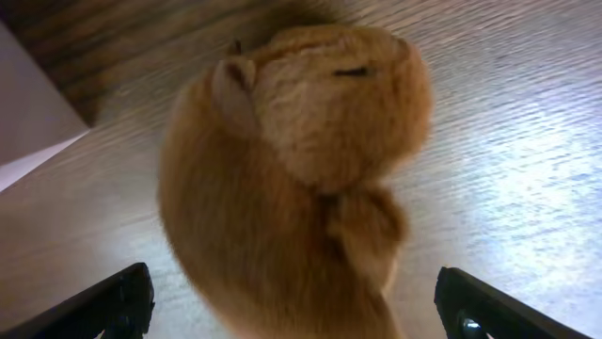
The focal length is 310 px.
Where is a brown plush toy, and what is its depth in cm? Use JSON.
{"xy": [299, 122], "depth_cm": 7.8}
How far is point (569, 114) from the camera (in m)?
0.13
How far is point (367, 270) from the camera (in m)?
0.09
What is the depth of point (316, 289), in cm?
8.8
